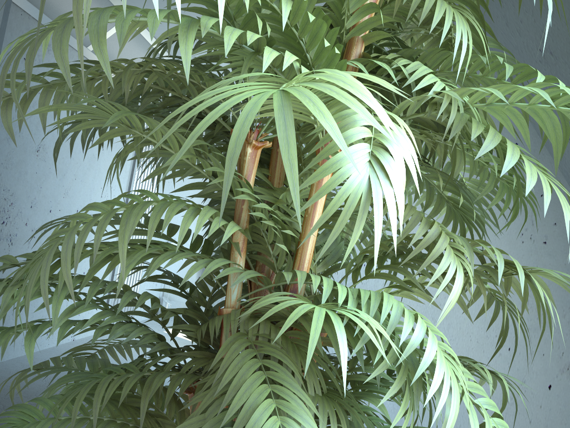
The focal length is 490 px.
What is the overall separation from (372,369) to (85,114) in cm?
55

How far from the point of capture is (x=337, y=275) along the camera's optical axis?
1790mm

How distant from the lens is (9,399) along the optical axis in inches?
76.1

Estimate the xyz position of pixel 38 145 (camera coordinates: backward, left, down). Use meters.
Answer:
(-2.01, 1.01, -0.28)

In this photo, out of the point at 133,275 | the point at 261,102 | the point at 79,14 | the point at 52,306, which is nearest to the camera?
the point at 261,102

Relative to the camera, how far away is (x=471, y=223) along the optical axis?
0.84m

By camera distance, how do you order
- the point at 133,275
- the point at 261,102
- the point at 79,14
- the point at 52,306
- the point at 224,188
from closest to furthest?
the point at 224,188
the point at 261,102
the point at 79,14
the point at 52,306
the point at 133,275

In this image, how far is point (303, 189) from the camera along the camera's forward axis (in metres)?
0.75

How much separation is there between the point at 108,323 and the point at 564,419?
1.62 meters

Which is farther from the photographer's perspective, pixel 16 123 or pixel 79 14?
pixel 16 123

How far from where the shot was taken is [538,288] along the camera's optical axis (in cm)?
65

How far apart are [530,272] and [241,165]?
1.46 feet

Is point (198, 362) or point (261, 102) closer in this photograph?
point (261, 102)

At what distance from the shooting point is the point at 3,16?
6.82ft

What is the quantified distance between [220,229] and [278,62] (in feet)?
1.43

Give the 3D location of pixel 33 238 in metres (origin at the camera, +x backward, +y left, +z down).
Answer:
(-1.98, 1.01, 0.10)

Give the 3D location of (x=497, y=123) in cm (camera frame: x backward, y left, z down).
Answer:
(-176, -76, -32)

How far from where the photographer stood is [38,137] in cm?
202

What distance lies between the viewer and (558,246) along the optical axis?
170 cm

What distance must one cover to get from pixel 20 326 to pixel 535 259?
1.61 m

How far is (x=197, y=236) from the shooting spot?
32.1 inches

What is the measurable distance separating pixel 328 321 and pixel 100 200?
1.57 meters

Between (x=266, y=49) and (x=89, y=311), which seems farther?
(x=89, y=311)
